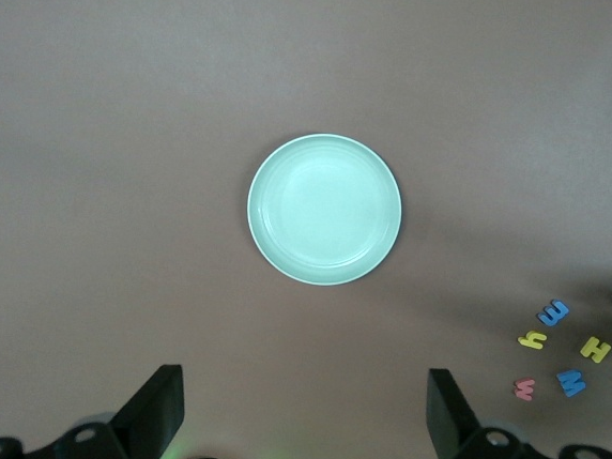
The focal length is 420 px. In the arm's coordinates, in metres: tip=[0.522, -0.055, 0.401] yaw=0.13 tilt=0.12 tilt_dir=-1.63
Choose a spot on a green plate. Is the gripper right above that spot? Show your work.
Green plate: at (323, 194)
Spot straight below the gripper: (332, 215)
Offset right in the picture ≈ -0.010 m
Offset up in the picture ≈ 0.029 m
Picture right, in the arm's axes = (cos(yaw), sin(yaw)) = (cos(0.13), sin(0.13)) = (0.992, 0.130)
Picture up, in the arm's axes = (-sin(yaw), cos(yaw)) = (-0.130, 0.992)
Move = offset right × picture right + offset up × picture up = -0.010 × (0.992, 0.130) + 0.029 × (-0.130, 0.992) = (-0.014, 0.027) m
New position = tip + move = (0.522, -0.055) + (-0.014, 0.027) = (0.508, -0.028) m
Length of the move = √((-0.014)² + 0.027²) = 0.030 m
Lined up (within 0.02 m)? 0.030 ≥ 0.02, so no
